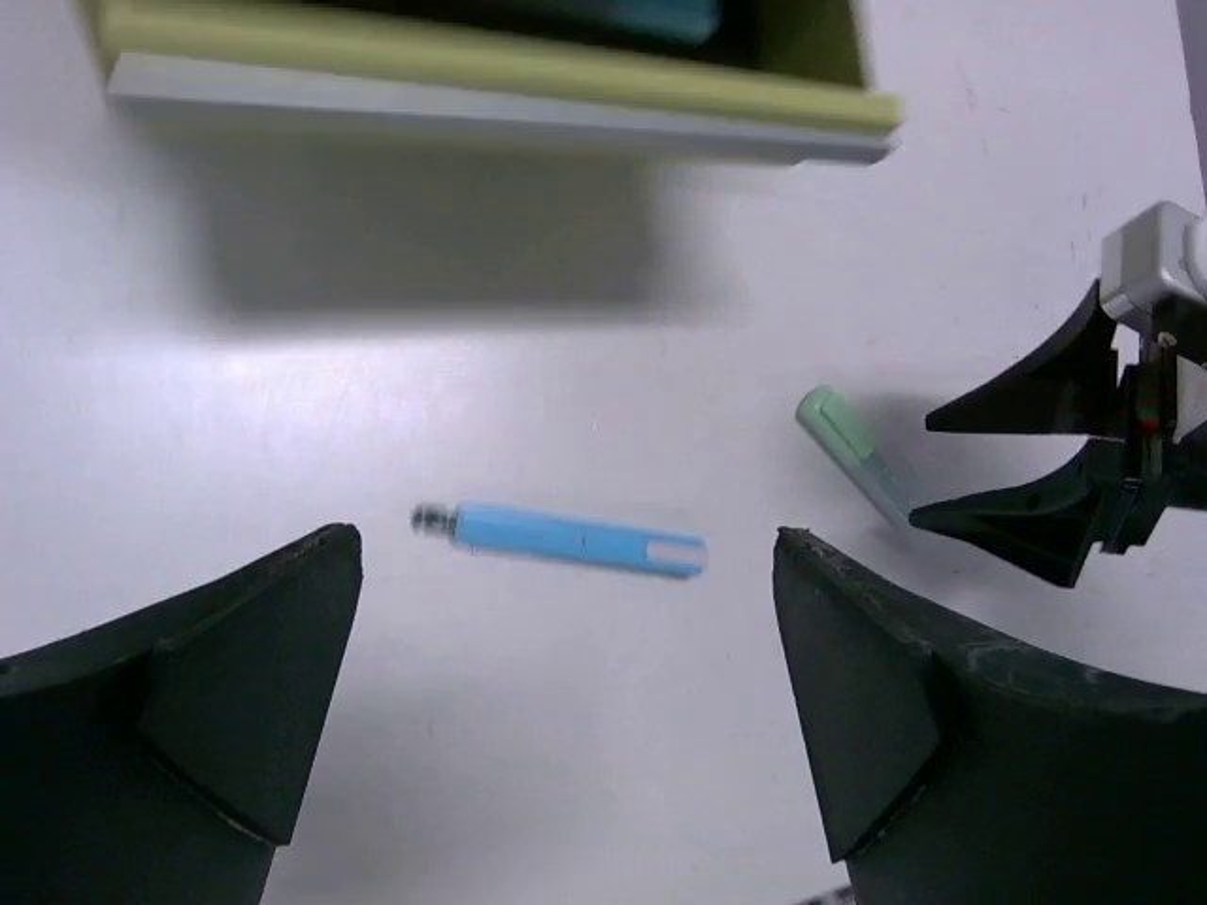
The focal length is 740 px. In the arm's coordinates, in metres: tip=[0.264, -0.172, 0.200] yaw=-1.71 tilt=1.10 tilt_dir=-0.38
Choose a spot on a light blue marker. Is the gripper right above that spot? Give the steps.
Light blue marker: at (479, 526)
Going straight down, the gripper lands at: (392, 560)
Gap right in the picture ≈ 0.035 m
Gap up in the picture ≈ 0.015 m
Picture right, in the arm's axes = (cos(yaw), sin(yaw)) = (cos(-1.71), sin(-1.71)) = (-0.139, -0.990)
Picture up, in the arm's axes = (-sin(yaw), cos(yaw)) = (0.990, -0.139)
Move = gap right × picture right + gap up × picture up = 0.035 × (-0.139, -0.990) + 0.015 × (0.990, -0.139) = (0.010, -0.037) m
Target = tip + move = (0.264, -0.172) + (0.010, -0.037) = (0.274, -0.209) m
Distance to move = √(0.010² + (-0.037)²) = 0.038 m
Lined up (within 0.02 m)? 0.038 ≥ 0.02, so no
